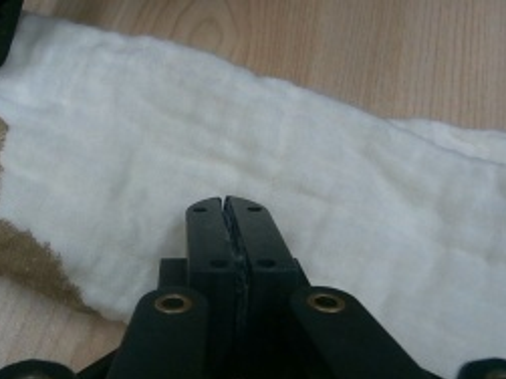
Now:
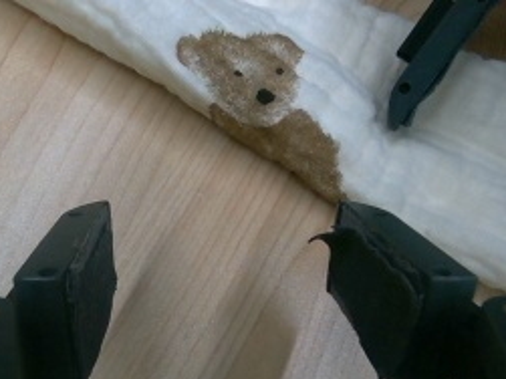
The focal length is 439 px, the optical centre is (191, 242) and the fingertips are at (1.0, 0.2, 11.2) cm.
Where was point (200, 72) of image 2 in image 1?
out of view
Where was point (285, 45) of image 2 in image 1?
out of view
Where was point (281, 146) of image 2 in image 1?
out of view
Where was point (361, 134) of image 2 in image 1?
[98, 230]
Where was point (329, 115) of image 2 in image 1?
[46, 217]
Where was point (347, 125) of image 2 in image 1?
[75, 224]
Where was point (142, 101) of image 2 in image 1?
out of view
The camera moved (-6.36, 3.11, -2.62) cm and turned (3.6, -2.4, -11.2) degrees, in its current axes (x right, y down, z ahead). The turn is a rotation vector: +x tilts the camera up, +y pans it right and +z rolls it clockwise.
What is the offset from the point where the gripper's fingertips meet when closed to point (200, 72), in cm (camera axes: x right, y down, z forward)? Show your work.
Match in image 1: out of view, so can't triangulate
Depth ≈ 12.6 cm
Right of the camera = (x − centre x) × depth / focal length = (200 − 191) × 12.6 / 439 = 0.3 cm
Down from the camera = (y − centre y) × depth / focal length = (72 − 242) × 12.6 / 439 = -4.9 cm
From the fingertips = (right, down, depth) − fingertips = (0.3, -4.9, 12.6) − (1.0, 0.2, 11.2) = (-0.7, -5.1, 1.4) cm
If I closed now, would that point be between the fingertips? no
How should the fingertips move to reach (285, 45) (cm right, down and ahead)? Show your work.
Match in image 1: out of view, so can't triangulate
Depth ≈ 13.0 cm
Right of the camera = (x − centre x) × depth / focal length = (285 − 191) × 13.0 / 439 = 2.8 cm
Down from the camera = (y − centre y) × depth / focal length = (45 − 242) × 13.0 / 439 = -5.8 cm
From the fingertips = (right, down, depth) − fingertips = (2.8, -5.8, 13.0) − (1.0, 0.2, 11.2) = (1.8, -6.0, 1.8) cm
If I closed now, would that point be between the fingertips? no
